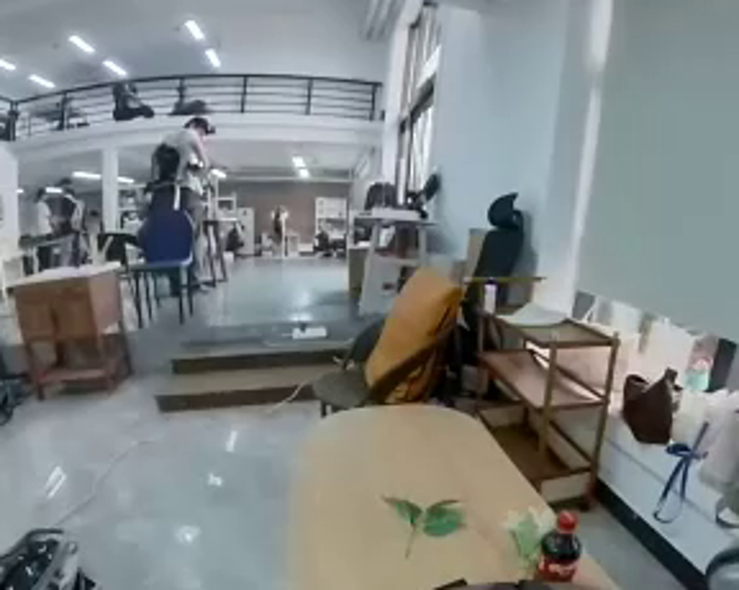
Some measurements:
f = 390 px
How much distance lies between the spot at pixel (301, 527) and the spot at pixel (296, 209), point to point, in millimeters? around 5028 mm
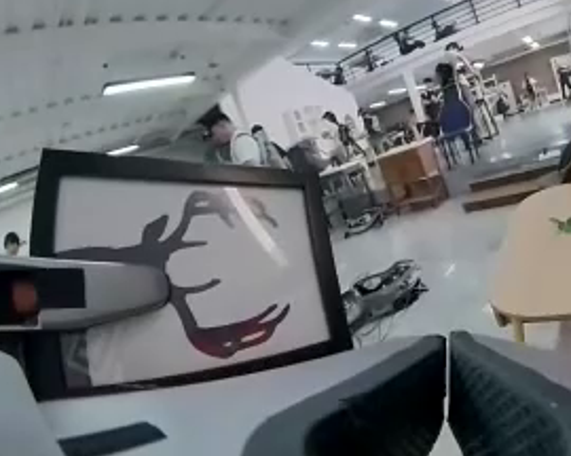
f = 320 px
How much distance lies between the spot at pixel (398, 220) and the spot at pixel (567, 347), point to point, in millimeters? around 2697 mm
